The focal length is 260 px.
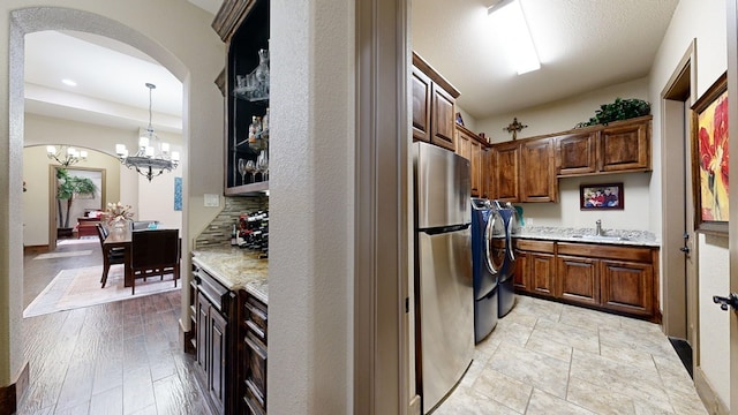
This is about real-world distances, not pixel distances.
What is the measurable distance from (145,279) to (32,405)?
120 inches

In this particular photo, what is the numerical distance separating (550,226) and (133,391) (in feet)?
16.1

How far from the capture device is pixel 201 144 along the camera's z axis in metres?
2.27

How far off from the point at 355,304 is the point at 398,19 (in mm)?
896

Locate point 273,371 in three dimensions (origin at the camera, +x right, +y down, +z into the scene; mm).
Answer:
(-306, 528, 844)

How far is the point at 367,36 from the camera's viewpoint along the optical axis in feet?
2.52

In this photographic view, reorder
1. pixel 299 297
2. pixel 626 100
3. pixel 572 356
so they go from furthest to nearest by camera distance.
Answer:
pixel 626 100 → pixel 572 356 → pixel 299 297

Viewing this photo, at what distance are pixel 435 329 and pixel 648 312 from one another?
107 inches

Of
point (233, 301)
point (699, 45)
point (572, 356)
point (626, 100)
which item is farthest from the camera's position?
point (626, 100)

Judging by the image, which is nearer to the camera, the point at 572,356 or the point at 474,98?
the point at 572,356

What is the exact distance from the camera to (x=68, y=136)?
5398 mm

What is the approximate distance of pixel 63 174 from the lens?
8.66 metres

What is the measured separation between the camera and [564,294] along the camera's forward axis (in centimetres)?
321

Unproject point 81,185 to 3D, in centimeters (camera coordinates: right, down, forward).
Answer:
(-1089, -85, 994)

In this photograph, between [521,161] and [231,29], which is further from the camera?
[521,161]

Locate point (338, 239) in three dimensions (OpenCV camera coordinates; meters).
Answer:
(-0.09, 0.09, 0.77)

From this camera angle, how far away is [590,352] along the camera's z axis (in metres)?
2.19

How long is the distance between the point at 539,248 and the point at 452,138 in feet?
7.27

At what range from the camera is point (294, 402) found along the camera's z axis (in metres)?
0.75

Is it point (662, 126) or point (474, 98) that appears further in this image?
point (474, 98)

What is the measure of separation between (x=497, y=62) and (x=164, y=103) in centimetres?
598

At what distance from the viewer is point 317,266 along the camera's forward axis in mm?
723

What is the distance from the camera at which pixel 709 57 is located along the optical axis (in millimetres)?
1535
